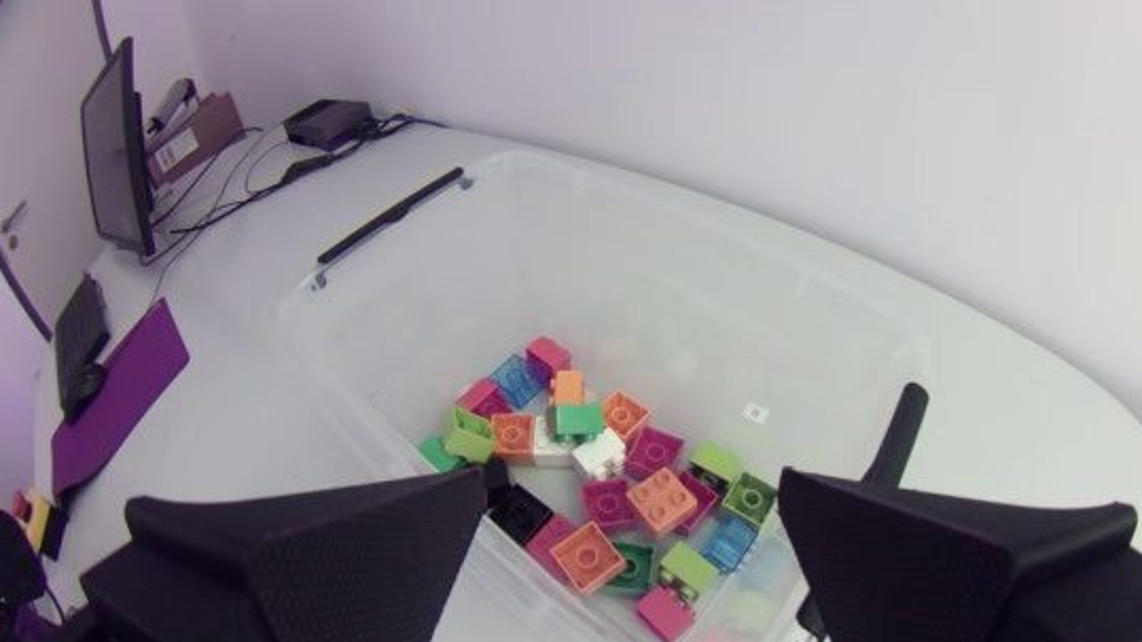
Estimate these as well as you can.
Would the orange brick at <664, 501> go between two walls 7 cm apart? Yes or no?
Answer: Yes.
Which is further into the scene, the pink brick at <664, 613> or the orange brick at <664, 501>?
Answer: The orange brick.
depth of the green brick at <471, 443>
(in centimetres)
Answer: About 30.4 cm.
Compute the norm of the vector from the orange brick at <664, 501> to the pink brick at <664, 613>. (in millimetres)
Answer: About 69 mm.
